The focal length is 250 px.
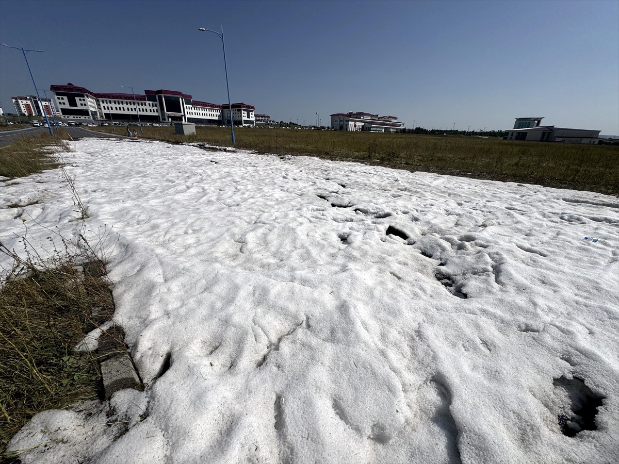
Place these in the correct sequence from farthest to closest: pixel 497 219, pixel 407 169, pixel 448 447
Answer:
pixel 407 169, pixel 497 219, pixel 448 447

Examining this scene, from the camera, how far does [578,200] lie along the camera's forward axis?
591 cm

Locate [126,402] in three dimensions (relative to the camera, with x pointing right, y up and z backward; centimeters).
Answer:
(-117, -109, -159)

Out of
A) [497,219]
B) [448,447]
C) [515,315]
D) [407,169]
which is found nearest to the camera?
[448,447]

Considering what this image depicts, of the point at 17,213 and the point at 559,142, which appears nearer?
the point at 17,213

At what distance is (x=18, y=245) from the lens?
3.46 meters

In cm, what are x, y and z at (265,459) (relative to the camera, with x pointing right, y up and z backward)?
(-24, -122, -133)

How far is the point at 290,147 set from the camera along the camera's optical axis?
1597 cm

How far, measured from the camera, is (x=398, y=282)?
9.05 feet

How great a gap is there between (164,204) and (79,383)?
4062 millimetres

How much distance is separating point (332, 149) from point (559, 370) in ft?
49.5

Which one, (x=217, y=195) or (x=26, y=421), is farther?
(x=217, y=195)

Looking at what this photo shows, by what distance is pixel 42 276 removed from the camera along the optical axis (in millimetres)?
2518

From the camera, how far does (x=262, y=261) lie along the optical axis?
3.18 meters

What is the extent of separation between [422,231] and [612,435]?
2928mm

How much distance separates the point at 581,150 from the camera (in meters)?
19.9

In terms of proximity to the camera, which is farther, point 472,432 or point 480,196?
point 480,196

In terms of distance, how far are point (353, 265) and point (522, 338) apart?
5.32ft

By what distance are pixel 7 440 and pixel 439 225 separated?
4963 mm

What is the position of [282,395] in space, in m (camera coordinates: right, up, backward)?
(-0.18, -1.07, -1.62)

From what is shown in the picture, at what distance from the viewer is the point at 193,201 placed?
213 inches

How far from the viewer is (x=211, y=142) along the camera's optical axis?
745 inches

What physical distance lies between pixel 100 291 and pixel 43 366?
36.8 inches
